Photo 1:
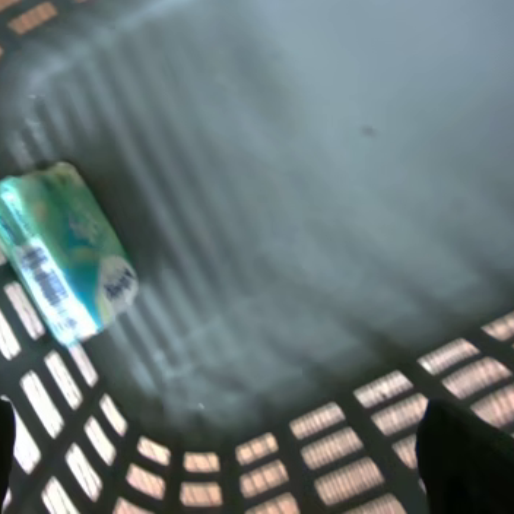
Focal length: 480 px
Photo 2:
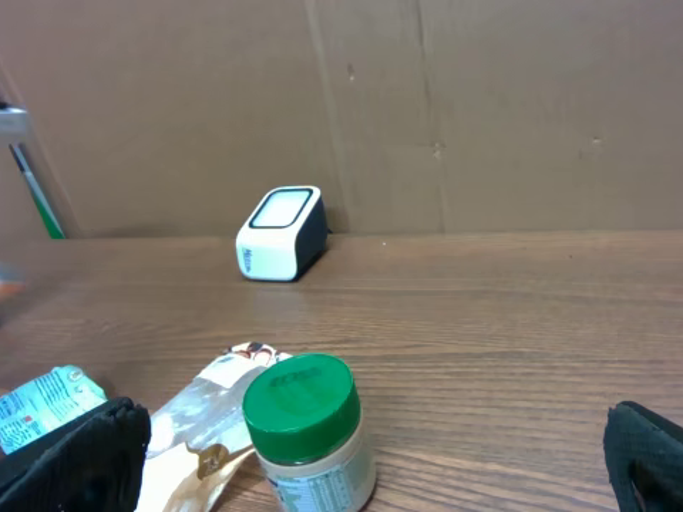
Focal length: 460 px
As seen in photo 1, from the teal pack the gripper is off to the right.
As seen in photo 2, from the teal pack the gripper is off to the right.
